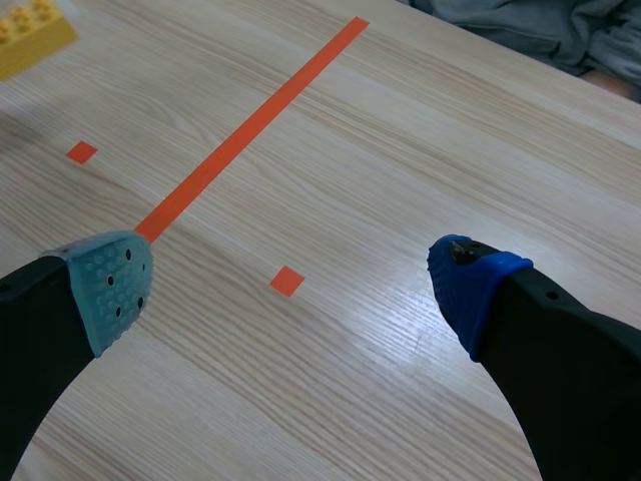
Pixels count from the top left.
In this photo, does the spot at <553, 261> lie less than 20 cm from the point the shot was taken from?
No
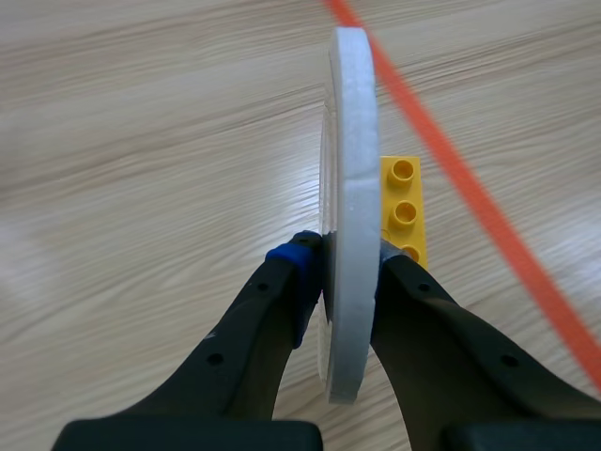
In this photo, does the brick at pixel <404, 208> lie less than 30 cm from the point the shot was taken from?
Yes
